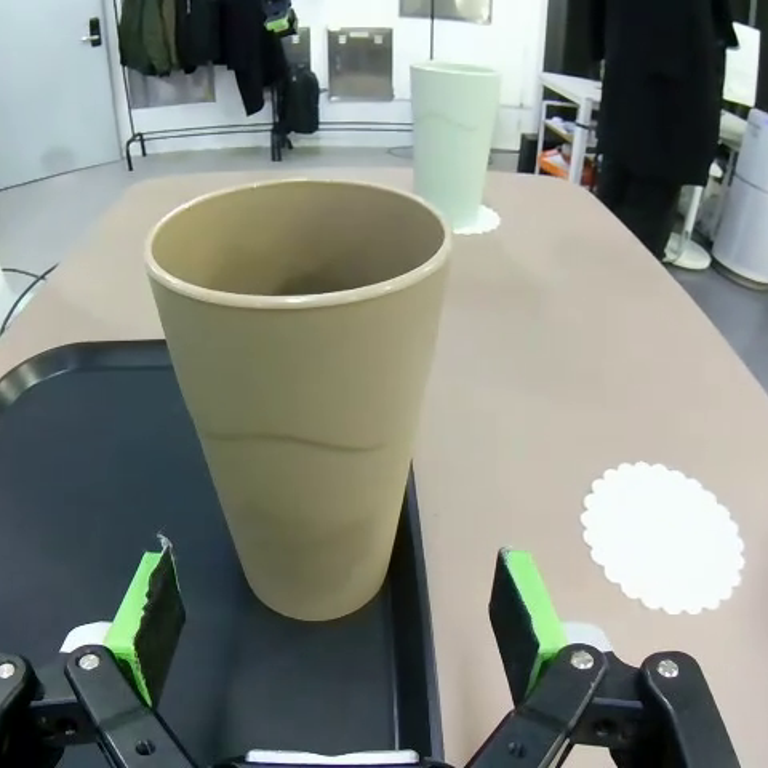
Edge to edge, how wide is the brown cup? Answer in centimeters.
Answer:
6.9 cm
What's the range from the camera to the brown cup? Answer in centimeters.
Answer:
20.1 cm
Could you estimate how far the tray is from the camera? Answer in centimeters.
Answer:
30.6 cm
